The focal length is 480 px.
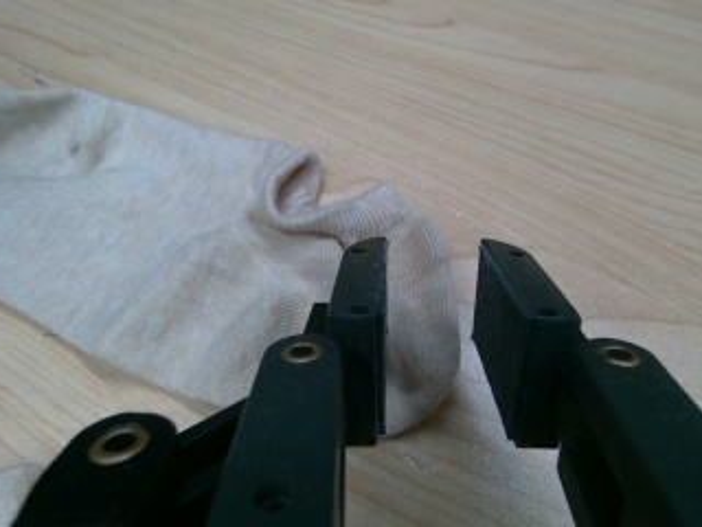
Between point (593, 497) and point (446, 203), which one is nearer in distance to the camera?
point (593, 497)

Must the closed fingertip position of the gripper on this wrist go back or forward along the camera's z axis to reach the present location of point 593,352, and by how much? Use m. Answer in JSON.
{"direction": "back", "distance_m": 0.045}

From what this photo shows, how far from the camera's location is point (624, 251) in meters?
0.134

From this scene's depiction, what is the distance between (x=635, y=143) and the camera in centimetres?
15.7

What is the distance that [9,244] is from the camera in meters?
0.135

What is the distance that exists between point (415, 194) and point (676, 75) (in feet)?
0.399

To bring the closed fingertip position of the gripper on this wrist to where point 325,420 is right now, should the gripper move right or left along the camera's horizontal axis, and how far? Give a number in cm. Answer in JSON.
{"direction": "left", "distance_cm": 2.2}

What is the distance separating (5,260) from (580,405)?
0.463 feet

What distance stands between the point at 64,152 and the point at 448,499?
0.512ft

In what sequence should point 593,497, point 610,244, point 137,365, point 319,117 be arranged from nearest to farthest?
point 593,497 < point 137,365 < point 610,244 < point 319,117

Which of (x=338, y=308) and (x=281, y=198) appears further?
(x=281, y=198)

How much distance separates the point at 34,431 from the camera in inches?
4.72

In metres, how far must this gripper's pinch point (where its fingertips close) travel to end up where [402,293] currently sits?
0.007

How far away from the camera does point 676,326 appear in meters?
0.121

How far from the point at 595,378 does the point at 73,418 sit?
0.118m

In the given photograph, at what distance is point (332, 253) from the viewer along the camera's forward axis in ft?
0.407

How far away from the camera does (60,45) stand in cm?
20.4

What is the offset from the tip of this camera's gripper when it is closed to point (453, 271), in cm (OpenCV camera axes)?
(0.8, -0.4, 1.3)

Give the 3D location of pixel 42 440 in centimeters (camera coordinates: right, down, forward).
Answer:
(-7.2, 4.1, 11.8)

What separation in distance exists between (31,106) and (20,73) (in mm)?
41

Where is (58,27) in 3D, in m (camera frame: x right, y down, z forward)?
(-0.122, -0.099, 0.211)

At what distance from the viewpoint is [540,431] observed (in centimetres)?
7.4

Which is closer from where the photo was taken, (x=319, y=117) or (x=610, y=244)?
(x=610, y=244)

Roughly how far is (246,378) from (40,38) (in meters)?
0.189

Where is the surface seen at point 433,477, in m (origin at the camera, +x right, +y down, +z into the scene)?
(0.019, 0.048, 0.107)

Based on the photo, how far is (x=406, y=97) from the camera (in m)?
0.176

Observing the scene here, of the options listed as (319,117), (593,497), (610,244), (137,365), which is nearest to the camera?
(593,497)
